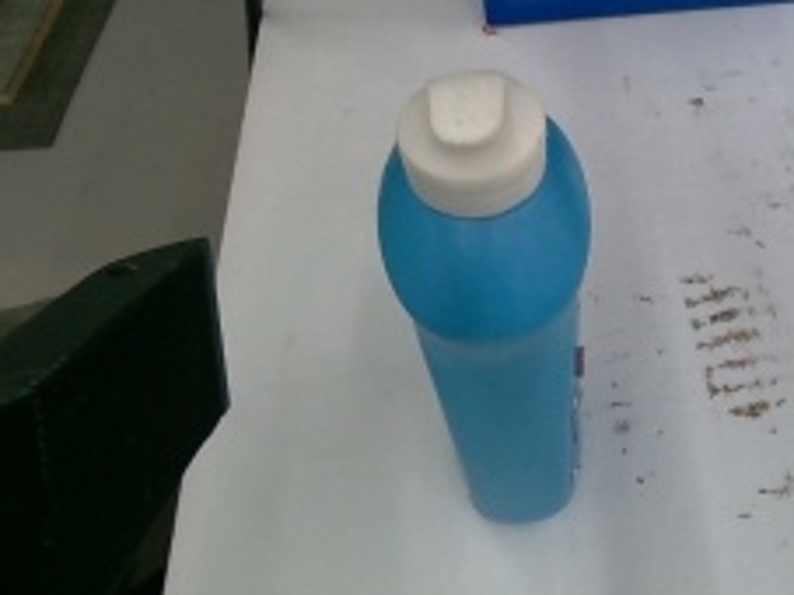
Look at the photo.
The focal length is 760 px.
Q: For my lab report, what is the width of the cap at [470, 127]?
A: 3.0 centimetres
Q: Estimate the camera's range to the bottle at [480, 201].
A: 16.2 centimetres
